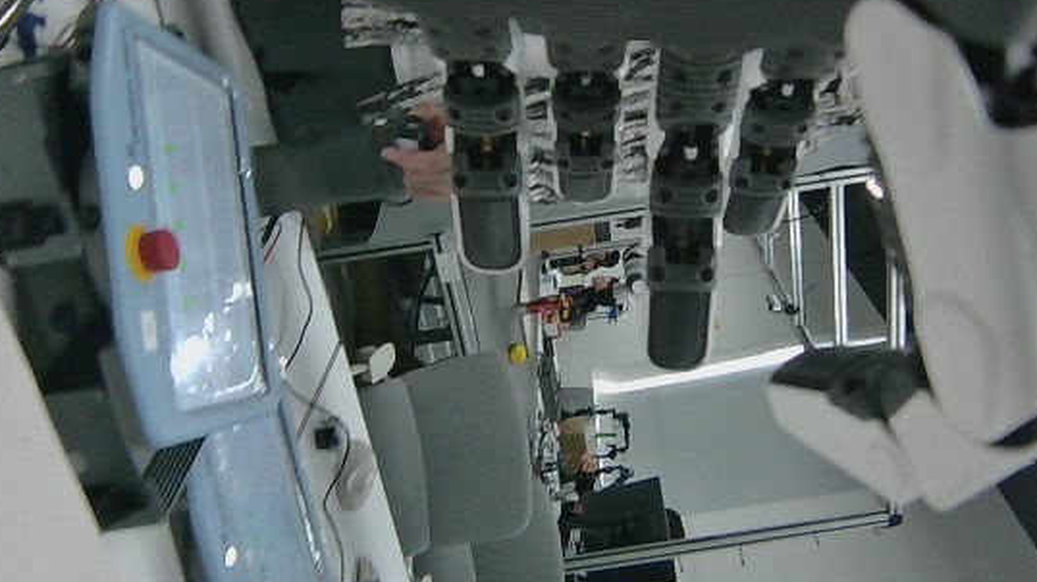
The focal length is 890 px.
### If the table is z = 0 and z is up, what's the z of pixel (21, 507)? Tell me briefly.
Measured up from the table, pixel (21, 507) is at 0.000 m.

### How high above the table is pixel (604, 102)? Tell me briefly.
Relative to the table, the height of pixel (604, 102) is 0.322 m.

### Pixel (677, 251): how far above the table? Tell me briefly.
Measured up from the table, pixel (677, 251) is at 0.335 m.

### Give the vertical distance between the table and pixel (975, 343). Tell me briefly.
Measured up from the table, pixel (975, 343) is at 0.368 m.

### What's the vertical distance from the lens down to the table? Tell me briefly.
The lens's height over the table is 0.324 m.

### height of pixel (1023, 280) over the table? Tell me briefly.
Measured up from the table, pixel (1023, 280) is at 0.371 m.

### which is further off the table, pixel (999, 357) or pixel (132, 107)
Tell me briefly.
The one that's higher is pixel (999, 357).

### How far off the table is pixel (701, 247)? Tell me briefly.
Relative to the table, the height of pixel (701, 247) is 0.340 m.

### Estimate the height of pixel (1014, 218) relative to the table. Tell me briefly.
Pixel (1014, 218) is 0.367 m above the table.

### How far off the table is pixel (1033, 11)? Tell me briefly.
Pixel (1033, 11) is 0.361 m above the table.

